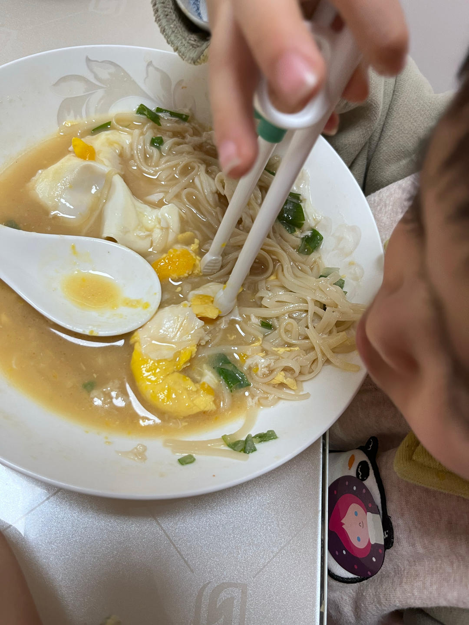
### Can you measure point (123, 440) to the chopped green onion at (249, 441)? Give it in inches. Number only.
2.3

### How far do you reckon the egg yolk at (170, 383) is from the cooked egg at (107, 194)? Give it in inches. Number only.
4.3

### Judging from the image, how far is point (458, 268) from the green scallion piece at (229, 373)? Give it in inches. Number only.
6.3

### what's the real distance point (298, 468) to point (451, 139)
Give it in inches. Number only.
7.0

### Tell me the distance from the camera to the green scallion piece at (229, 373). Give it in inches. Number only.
9.9

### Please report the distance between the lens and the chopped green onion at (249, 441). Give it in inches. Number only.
8.9

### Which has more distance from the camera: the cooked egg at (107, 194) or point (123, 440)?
cooked egg at (107, 194)

